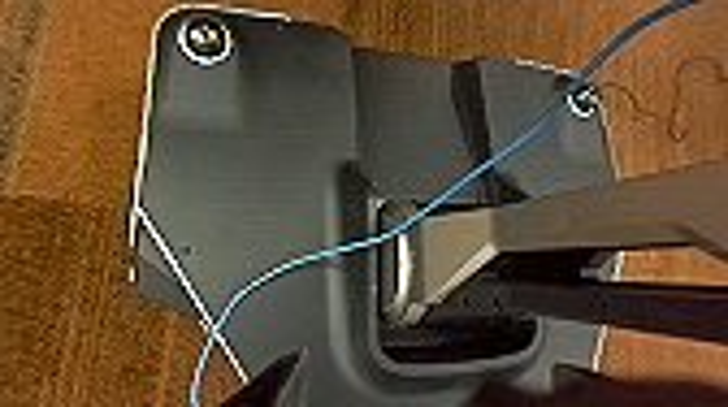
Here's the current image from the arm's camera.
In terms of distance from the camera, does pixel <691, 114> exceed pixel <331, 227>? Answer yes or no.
Yes
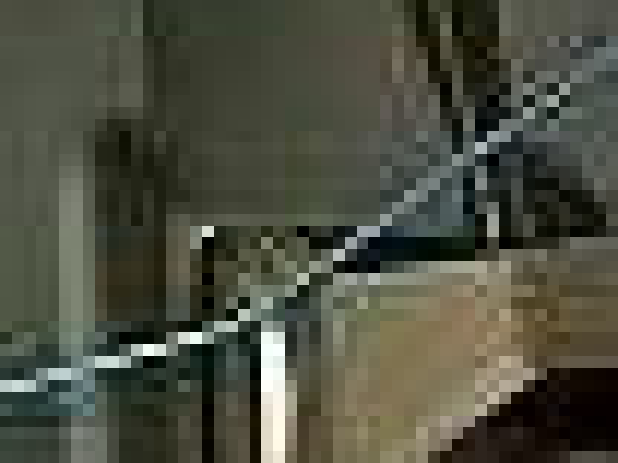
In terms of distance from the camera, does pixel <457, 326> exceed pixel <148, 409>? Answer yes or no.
No
